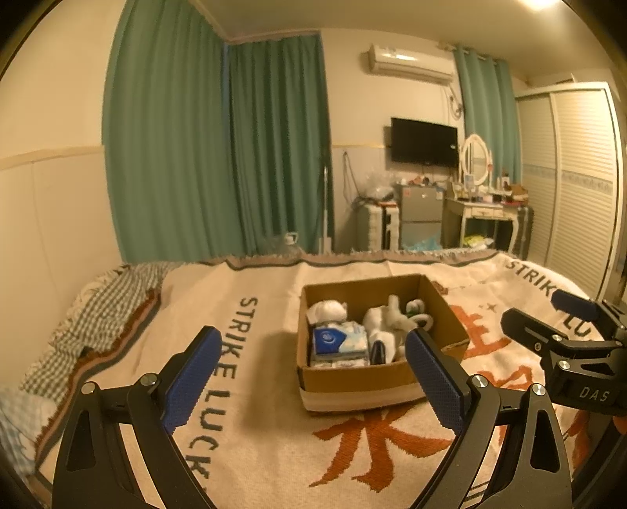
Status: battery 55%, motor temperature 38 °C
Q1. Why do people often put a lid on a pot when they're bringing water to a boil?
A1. The lid traps heat and steam, so the water boils faster.

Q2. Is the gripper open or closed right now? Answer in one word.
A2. Open

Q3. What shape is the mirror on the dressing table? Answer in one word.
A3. Oval

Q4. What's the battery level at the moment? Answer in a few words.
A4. 55%

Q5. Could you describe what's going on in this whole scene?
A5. This is a bedroom with a cardboard box of plush toys and other items sitting on a bed covered by a cream blanket with lettering and reddish designs. Behind it are green curtains, a wall-mounted TV, an air conditioner, a dressing table with an oval mirror and a white wardrobe. Dark gripper jaws with bluish pads reach in from the bottom of the view.

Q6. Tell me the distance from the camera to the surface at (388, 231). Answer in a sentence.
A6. Its depth is about 1.84m.

